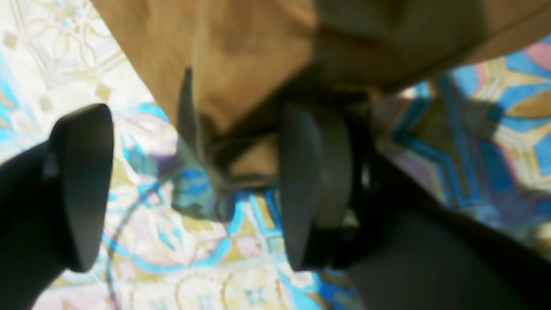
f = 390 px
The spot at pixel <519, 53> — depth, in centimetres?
14.5 cm
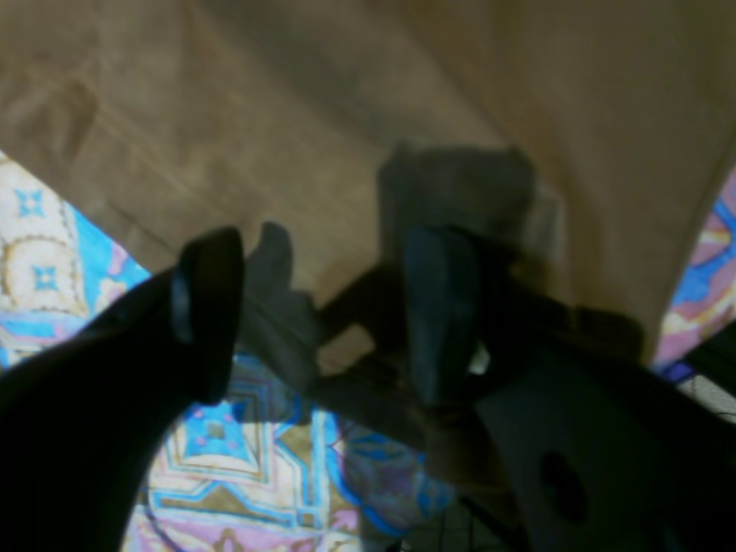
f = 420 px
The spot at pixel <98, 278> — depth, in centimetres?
15.0 cm
